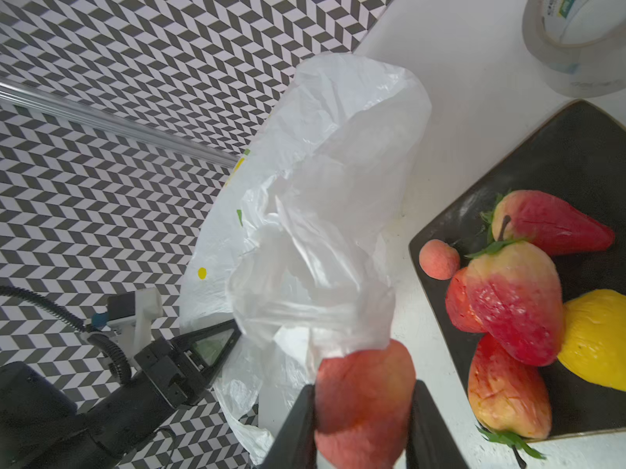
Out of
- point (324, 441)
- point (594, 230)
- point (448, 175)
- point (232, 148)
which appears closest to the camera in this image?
point (324, 441)

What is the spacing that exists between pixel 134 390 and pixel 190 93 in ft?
1.912

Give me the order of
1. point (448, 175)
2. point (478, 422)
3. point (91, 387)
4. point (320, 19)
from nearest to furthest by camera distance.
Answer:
point (478, 422), point (448, 175), point (320, 19), point (91, 387)

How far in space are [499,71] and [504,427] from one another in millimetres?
301

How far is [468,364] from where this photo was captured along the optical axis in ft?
0.776

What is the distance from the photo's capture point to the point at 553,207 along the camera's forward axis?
0.158m

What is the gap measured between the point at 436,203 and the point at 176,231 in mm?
704

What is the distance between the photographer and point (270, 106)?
2.211 ft

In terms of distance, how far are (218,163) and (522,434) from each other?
884 millimetres

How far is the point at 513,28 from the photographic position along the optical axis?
23.7cm

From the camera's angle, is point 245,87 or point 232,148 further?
point 232,148

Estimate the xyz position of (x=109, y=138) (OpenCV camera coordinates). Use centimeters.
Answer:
(-49.1, -21.9, 73.5)

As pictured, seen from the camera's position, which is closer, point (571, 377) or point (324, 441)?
point (324, 441)

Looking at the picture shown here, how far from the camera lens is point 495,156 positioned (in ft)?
0.776

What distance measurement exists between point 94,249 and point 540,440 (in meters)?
0.836

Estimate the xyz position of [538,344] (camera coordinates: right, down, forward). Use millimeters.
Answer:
(137, 62, 139)

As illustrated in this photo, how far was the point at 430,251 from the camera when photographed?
250 millimetres

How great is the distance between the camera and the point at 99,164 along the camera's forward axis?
71.5cm

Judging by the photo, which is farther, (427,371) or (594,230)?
(427,371)

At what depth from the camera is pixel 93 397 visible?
0.603 metres

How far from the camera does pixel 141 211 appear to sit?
2.431ft

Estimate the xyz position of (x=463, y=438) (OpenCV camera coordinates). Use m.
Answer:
(0.149, 0.190, 0.235)

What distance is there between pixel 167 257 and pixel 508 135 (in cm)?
78.1
